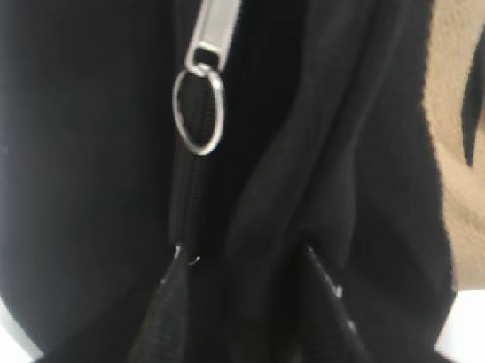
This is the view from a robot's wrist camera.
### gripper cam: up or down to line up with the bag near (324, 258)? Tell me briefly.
Up, in the camera frame.

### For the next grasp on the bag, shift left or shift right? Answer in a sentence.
I'd say right.

